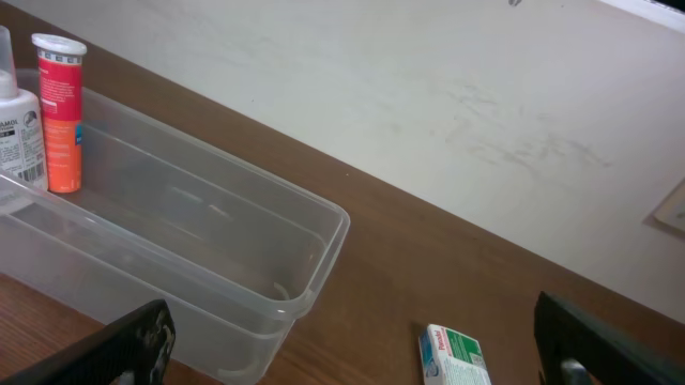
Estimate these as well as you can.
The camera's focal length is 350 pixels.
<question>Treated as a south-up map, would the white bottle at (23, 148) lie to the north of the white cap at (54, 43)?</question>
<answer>yes</answer>
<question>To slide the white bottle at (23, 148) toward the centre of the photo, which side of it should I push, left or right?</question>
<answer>left</answer>
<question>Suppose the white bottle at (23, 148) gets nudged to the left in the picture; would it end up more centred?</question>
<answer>no</answer>
